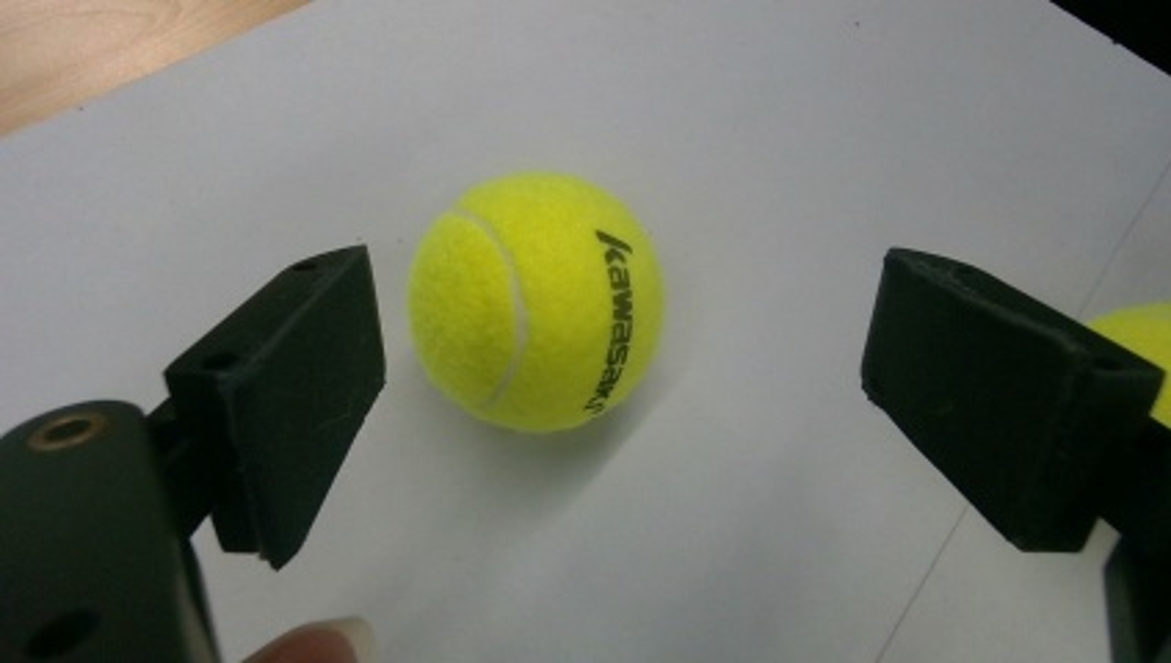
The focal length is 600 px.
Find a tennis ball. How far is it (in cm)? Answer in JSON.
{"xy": [534, 291], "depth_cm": 12.9}
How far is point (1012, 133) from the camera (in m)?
0.27
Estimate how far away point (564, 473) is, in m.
0.17
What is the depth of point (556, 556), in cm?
16.2
